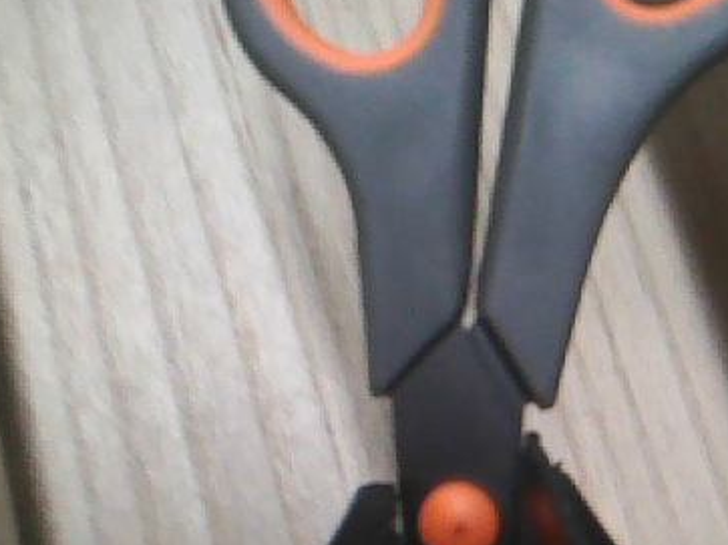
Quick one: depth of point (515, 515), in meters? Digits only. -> 0.104
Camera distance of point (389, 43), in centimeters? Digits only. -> 23.1
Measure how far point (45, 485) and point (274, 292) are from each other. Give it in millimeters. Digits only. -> 55
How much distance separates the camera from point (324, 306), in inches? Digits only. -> 8.0
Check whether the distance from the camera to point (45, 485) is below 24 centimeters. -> Yes
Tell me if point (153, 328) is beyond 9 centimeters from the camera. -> Yes
